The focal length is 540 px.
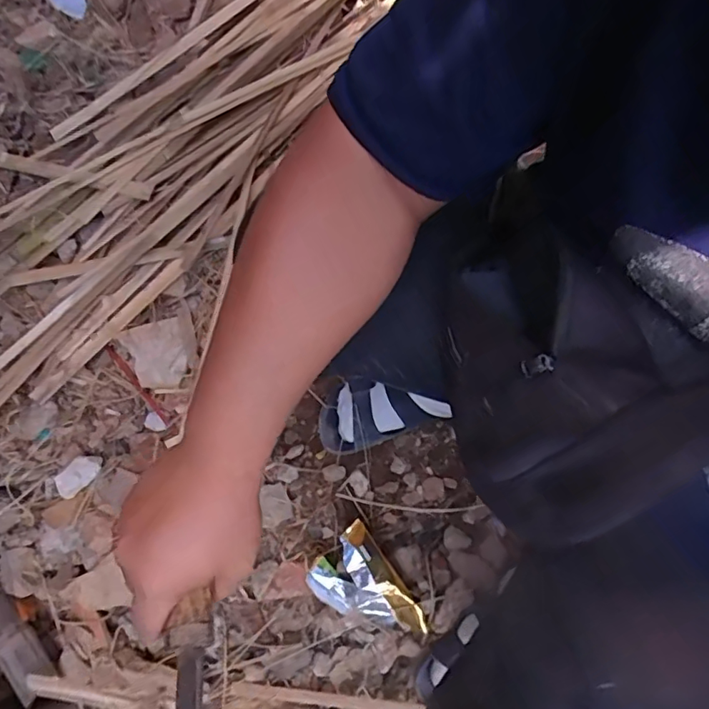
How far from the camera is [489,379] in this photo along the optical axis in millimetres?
315

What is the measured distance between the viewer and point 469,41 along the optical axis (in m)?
0.255

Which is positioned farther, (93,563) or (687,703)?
(93,563)

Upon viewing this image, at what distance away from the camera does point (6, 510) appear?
70.6cm

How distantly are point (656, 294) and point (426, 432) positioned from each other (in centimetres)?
52.4

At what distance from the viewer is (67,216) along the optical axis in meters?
0.814

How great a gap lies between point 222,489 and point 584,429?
8.41 inches

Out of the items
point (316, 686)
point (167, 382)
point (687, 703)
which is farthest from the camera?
point (167, 382)

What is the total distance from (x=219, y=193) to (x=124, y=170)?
0.142 meters

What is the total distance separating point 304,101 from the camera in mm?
872

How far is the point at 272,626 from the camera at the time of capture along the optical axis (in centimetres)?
67.6

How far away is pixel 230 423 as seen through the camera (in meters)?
0.332

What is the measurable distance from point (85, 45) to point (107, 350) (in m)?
0.575

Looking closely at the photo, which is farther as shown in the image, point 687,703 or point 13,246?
point 13,246

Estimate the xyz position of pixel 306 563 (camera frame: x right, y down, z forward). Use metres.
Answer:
(-0.063, 0.273, 0.702)

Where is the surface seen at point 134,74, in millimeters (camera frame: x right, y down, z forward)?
(-369, -470, 902)

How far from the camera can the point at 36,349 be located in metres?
0.779

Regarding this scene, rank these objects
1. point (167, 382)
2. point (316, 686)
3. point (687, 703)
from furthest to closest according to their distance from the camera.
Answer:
1. point (167, 382)
2. point (316, 686)
3. point (687, 703)

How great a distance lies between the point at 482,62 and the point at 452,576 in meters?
0.606

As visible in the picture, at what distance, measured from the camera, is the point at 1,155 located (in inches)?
33.89

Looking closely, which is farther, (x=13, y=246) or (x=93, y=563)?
(x=13, y=246)

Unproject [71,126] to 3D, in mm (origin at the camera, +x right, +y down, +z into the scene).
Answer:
(-467, -376, 888)

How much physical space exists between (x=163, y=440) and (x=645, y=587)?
607 mm
